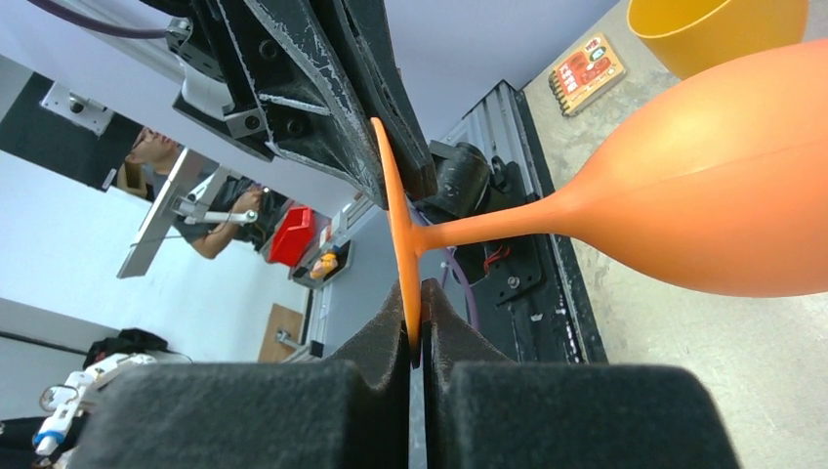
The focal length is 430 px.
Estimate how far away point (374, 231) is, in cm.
85.3
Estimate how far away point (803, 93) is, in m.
0.097
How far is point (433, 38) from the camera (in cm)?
64.1
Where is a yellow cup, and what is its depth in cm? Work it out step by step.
Location: (718, 29)
Edge pixels: (640, 39), (802, 39)
Apparent span = 802 - 640 = 162 px
Real span: about 9.4 cm
Depth = focal length * real span / apparent span = 430 * 9.4 / 162 = 25.0 cm
